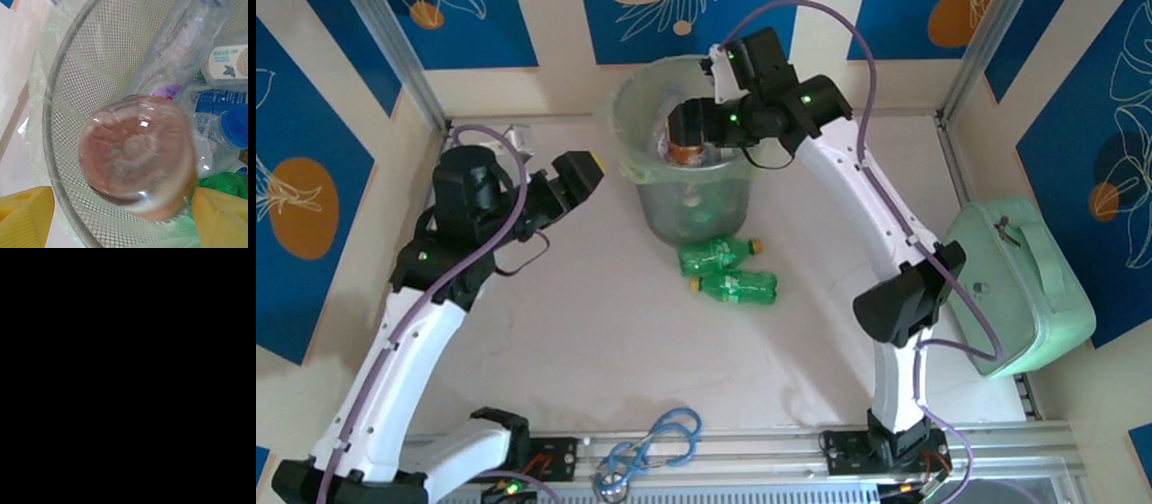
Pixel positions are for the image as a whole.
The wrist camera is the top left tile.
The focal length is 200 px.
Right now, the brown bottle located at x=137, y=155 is 2.0 cm from the gripper tips.
